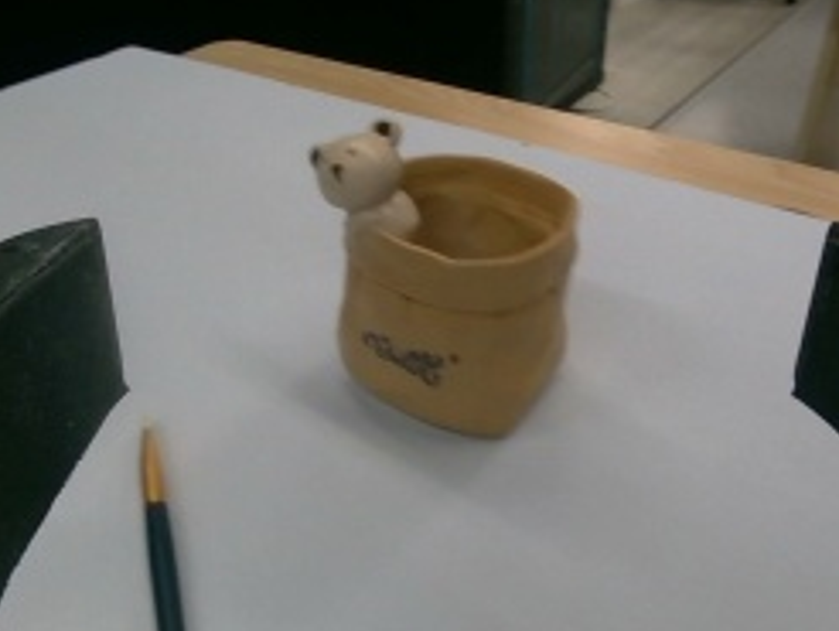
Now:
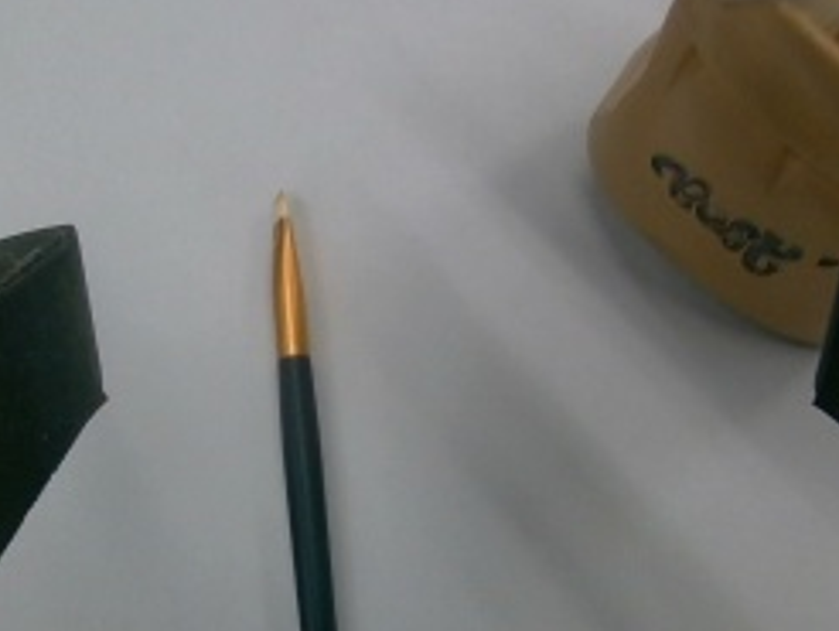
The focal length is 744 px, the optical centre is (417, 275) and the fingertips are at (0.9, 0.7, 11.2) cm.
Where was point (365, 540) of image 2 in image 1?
[211, 613]
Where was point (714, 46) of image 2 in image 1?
[362, 261]
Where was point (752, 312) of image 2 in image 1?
[443, 419]
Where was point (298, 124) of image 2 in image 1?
[158, 380]
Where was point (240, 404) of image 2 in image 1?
[117, 545]
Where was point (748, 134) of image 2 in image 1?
[390, 298]
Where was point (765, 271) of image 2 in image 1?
[435, 381]
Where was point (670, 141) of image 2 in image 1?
[365, 322]
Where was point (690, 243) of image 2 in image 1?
[397, 382]
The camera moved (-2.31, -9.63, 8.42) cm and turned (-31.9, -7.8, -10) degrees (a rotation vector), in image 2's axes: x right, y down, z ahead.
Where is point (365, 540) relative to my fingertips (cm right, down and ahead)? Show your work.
Match in image 1: (211, 613)
Lens distortion: small
Corrected for the turn = (211, 613) rotated by (31.9, 7.8, 10) degrees = (314, 148)
Disparity in y = 148 - 540 = -392 px
Pixels from centre = 148 - 275 = -127 px
Depth = (focal length * move down - pixels from centre * move ahead) / disparity = (744 * (-9.63) - (-127) * 8.42) / (-392) = (-7164.72 - (-1069.34)) / (-392) = -6095.38 / (-392) = 15.5 cm
Right of the camera = (x - centre x) * depth / focal length = (365 - 417) * 15.5 / 744 = -1.1 cm
Down from the camera = (y - centre y) * depth / focal length = (540 - 275) * 15.5 / 744 = 5.5 cm
From the fingertips = (right, down, depth) - fingertips = (-1.1, 5.5, 15.5) - (0.9, 0.7, 11.2) = (-2.0, 4.8, 4.3) cm
Between the fingers? no
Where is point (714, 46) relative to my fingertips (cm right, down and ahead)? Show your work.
Match in image 1: (362, 261)
Lens distortion: small
Corrected for the turn = (362, 261) rotated by (31.9, 7.8, 10) degrees = (511, -208)
Disparity in y = -208 - 46 = -254 px
Pixels from centre = -208 - 275 = -483 px
Depth = (focal length * move down - pixels from centre * move ahead) / disparity = (744 * (-9.63) - (-483) * 8.42) / (-254) = (-7164.72 - (-4066.86)) / (-254) = -3097.86 / (-254) = 12.2 cm
Right of the camera = (x - centre x) * depth / focal length = (714 - 417) * 12.2 / 744 = 4.9 cm
Down from the camera = (y - centre y) * depth / focal length = (46 - 275) * 12.2 / 744 = -3.8 cm
From the fingertips = (right, down, depth) - fingertips = (4.9, -3.8, 12.2) - (0.9, 0.7, 11.2) = (4.0, -4.5, 1.0) cm
Between the fingers? no
